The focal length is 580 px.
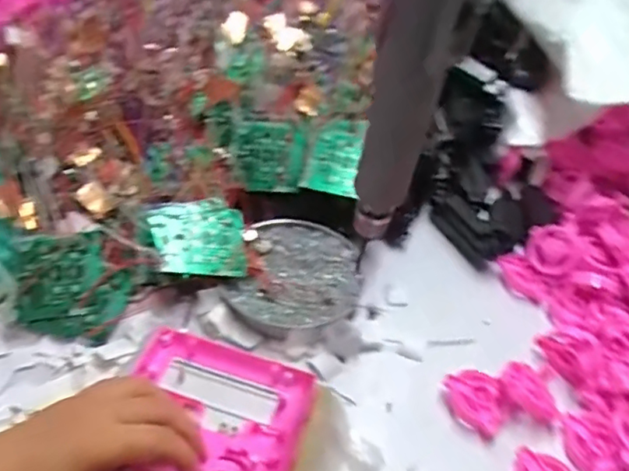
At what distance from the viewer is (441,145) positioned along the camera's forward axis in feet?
2.148

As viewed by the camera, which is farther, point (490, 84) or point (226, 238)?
point (490, 84)

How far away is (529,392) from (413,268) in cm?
17.1

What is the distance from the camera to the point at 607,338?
504mm

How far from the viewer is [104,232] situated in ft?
1.695

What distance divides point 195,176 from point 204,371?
0.622 feet

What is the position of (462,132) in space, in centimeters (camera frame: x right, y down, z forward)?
(17.2, -12.0, 68.1)

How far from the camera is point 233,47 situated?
616 millimetres

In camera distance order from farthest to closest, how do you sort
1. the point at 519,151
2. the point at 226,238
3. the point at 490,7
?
the point at 490,7 > the point at 519,151 > the point at 226,238

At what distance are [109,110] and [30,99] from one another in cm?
7.4

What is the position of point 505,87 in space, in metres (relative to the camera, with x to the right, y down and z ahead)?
(0.224, -0.174, 0.685)

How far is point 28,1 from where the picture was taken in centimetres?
78.7

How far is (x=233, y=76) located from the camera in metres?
0.597

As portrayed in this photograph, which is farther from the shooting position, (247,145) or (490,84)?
(490,84)

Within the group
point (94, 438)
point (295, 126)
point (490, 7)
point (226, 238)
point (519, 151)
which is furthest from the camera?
point (490, 7)

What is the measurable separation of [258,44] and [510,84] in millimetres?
303

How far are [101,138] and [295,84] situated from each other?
200 mm

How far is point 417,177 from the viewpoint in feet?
2.079

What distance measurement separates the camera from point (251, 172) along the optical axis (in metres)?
0.591

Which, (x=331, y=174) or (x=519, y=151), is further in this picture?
(x=519, y=151)

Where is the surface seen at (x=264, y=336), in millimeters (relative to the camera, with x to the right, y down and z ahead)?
(-44, 89, 512)

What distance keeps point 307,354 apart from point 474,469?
16.0 centimetres

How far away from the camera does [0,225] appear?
50.4 centimetres
